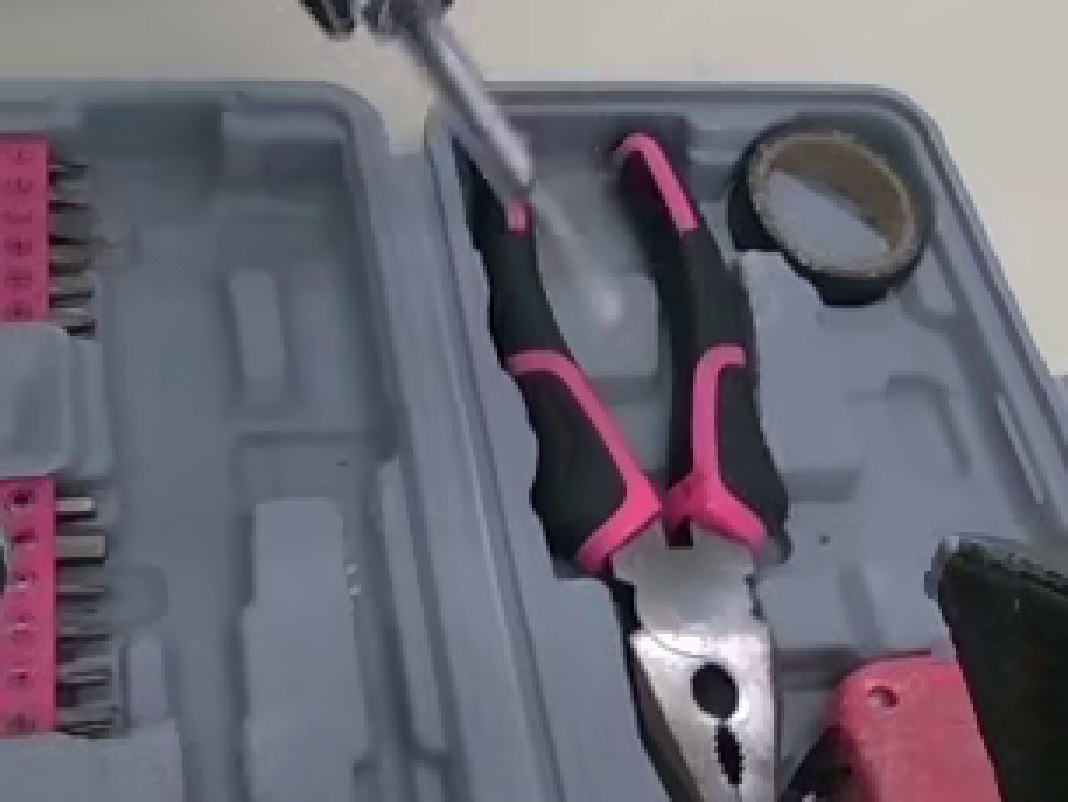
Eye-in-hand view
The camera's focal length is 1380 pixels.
In the real world, how wide is the black tape roll?
a) 1.8 cm b) 2.7 cm c) 4.2 cm
Answer: c)
